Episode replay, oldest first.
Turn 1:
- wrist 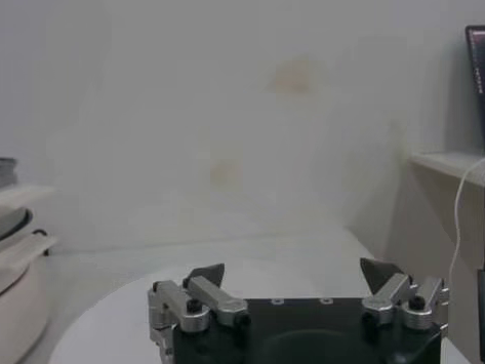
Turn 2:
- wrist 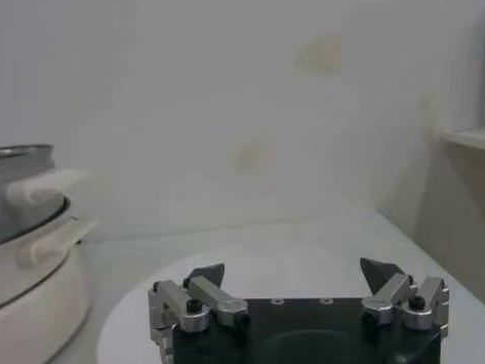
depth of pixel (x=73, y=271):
439mm
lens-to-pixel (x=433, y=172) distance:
680mm
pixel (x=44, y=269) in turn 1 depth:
652mm
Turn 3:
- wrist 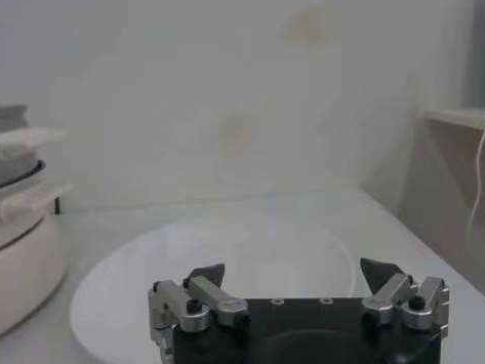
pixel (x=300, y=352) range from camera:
125mm
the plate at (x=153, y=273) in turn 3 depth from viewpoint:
448mm
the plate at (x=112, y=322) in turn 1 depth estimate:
449mm
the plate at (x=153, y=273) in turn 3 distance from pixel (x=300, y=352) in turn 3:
354mm
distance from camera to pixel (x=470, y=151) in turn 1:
660mm
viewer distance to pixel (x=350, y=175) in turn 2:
682mm
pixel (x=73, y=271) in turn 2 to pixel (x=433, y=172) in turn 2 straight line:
674mm
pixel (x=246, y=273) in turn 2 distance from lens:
511mm
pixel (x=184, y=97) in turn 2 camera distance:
650mm
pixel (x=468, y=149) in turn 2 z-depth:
668mm
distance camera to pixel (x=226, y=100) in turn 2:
652mm
